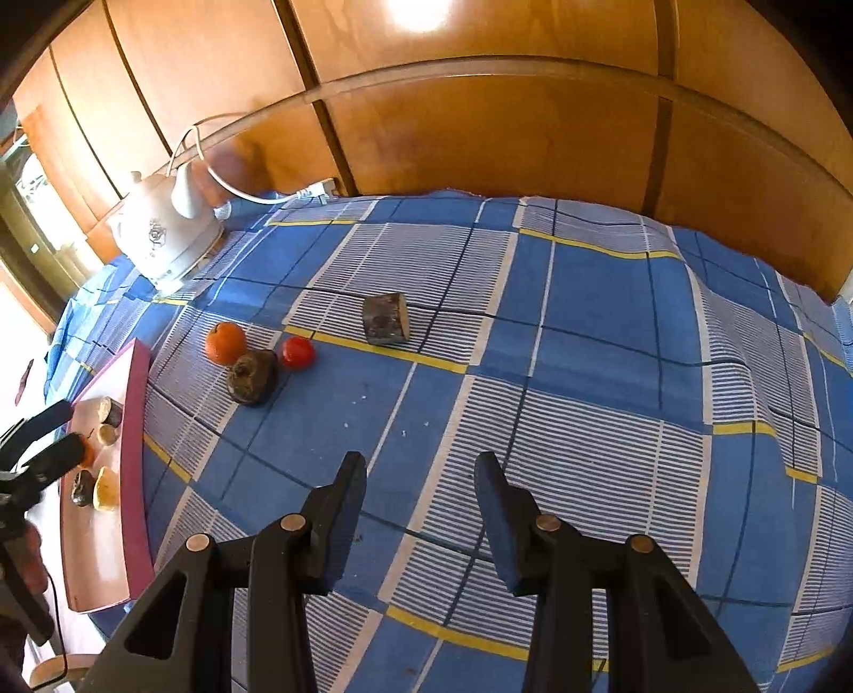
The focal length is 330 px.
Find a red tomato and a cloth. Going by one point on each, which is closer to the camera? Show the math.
Red tomato: at (297, 352), depth ~ 23.3 cm
Cloth: at (646, 378), depth ~ 18.3 cm
Depths: 18.3 < 23.3
Answer: cloth
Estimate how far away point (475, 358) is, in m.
0.220
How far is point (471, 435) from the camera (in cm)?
19.2
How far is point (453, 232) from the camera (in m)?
0.295
